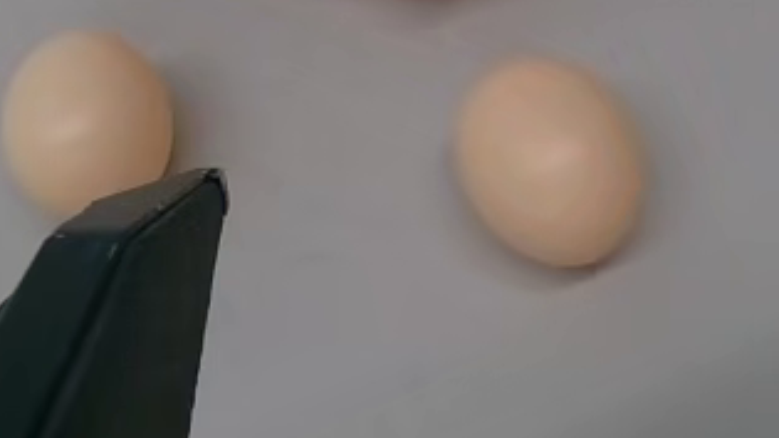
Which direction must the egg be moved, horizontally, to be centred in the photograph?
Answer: left
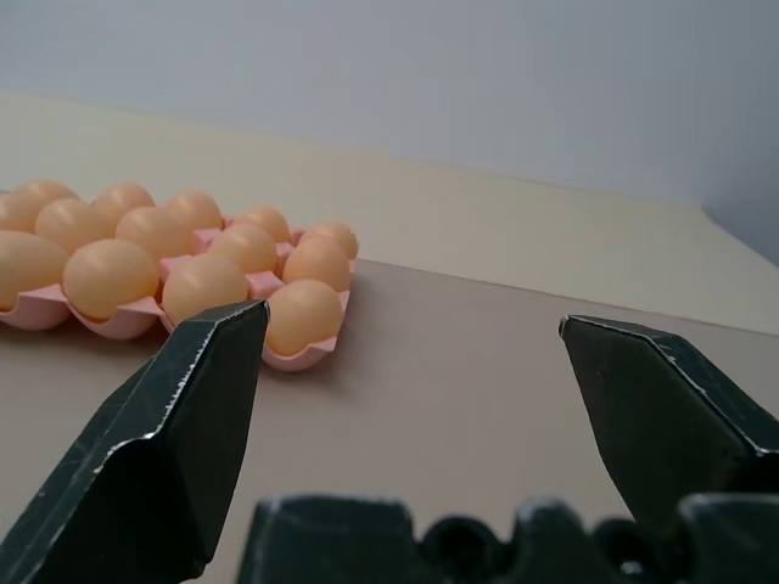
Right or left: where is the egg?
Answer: left
